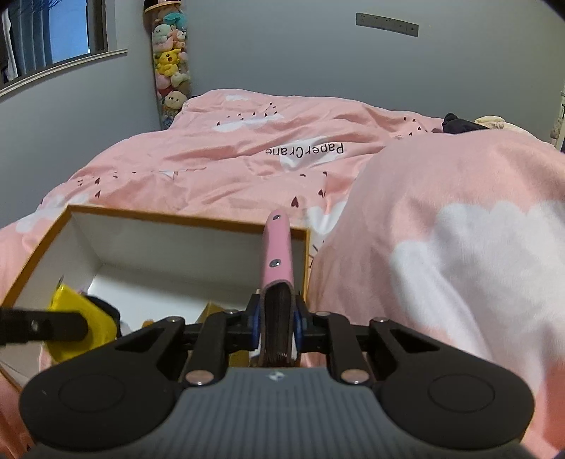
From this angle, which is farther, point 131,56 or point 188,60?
point 188,60

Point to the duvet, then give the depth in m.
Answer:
(247,166), 0.537 m

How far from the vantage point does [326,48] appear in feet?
4.506

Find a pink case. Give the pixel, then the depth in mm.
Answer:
[278,251], 139 mm

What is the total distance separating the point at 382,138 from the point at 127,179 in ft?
1.914

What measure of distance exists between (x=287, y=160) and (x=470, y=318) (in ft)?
1.649

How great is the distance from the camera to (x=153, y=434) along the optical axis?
0.034 meters

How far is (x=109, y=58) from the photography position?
3.497 ft

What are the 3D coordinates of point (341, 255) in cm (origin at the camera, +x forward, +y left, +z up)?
(17.2, -4.3, -1.2)

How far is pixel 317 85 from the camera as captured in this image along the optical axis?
1.555 metres

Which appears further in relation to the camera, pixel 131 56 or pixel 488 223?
pixel 131 56

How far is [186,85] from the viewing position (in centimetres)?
158.4

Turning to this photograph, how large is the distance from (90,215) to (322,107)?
0.587 metres

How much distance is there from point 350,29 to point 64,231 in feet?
5.946

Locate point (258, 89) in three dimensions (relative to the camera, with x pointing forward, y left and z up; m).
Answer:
(1.640, 0.131, 1.024)

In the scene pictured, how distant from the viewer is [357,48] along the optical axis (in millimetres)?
1330

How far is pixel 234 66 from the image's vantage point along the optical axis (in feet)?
5.056

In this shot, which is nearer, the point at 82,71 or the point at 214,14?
the point at 82,71

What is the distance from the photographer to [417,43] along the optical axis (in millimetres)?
1191
